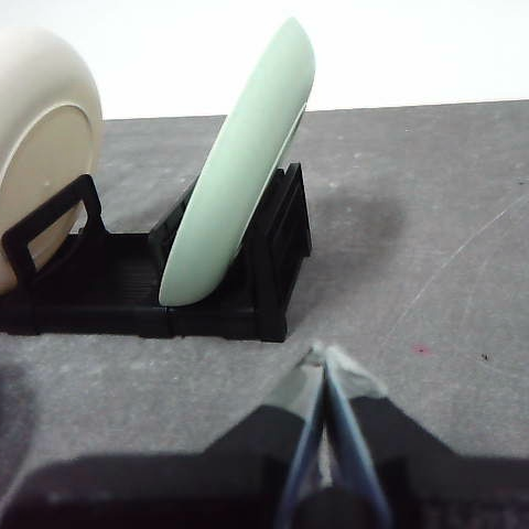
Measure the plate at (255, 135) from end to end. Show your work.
Physical size: about 17.2 cm
Opposite edges: (174, 305), (303, 32)
Apparent size = sqrt((303 - 174)^2 + (305 - 32)^2) = 302 px
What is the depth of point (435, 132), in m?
0.618
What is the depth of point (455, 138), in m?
0.597
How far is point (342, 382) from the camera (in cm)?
10.6
